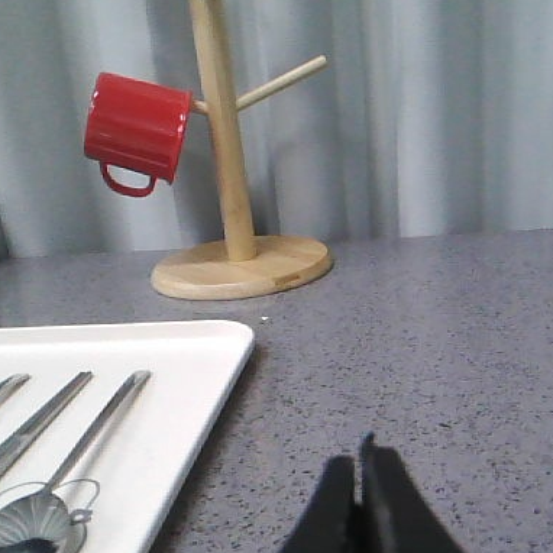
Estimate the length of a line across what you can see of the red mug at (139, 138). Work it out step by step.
Real size ≈ 6.6 cm
Edge pixels: (87, 126), (180, 148)
Size in pixels = √((180 − 87)² + (148 − 126)²) = 96 px
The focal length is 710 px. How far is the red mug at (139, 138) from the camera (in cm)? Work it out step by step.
Depth = focal length × real size / size in pixels = 710 × 6.6 / 96 = 48.8 cm
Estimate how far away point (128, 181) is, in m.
0.68
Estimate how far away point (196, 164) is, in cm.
67.5
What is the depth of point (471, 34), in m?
0.61
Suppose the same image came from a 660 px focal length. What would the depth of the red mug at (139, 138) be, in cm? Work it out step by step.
Depth = focal length × real size / size in pixels = 660 × 6.6 / 96 = 45.4 cm
